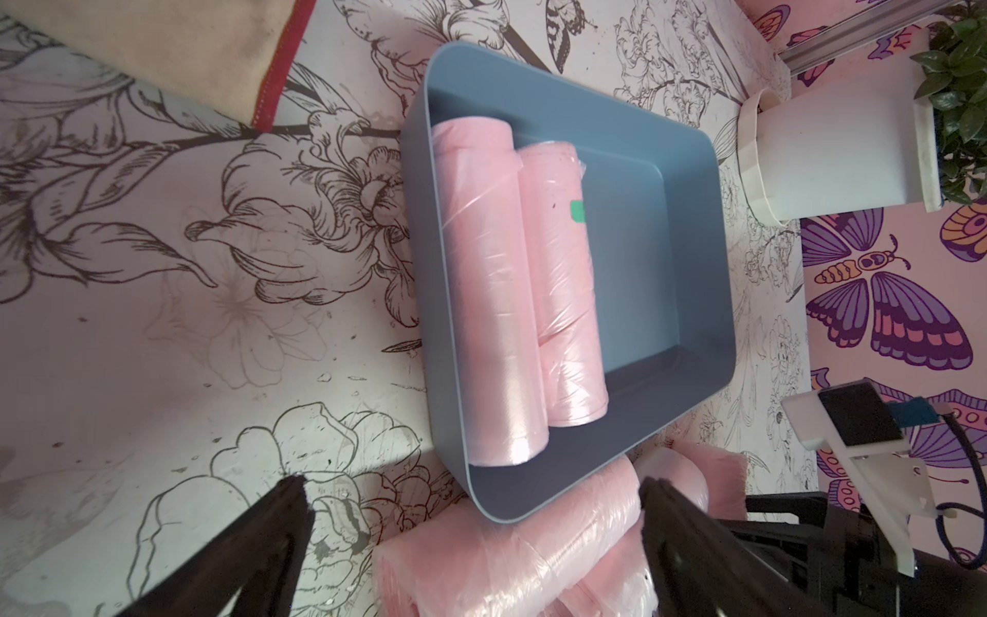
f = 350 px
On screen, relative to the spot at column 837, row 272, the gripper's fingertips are lower.
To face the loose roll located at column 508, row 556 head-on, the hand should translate 0.5 inches right and 2.2 inches down.
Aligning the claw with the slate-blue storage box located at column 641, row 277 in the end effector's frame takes 5.1 inches right and 0.8 inches down.
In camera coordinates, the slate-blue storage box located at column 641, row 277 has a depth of 10.9 inches.
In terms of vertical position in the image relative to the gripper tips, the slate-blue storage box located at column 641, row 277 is further up.
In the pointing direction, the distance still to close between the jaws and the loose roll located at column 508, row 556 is 0.7 inches.
